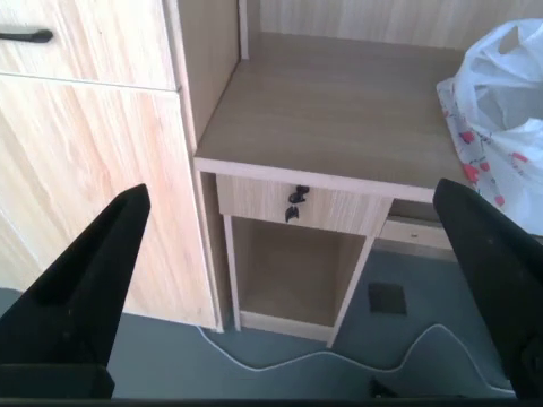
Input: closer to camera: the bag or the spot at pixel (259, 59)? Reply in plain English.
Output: The bag is in front.
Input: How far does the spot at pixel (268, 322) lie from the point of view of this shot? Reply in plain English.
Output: Estimated at 96.6 centimetres.
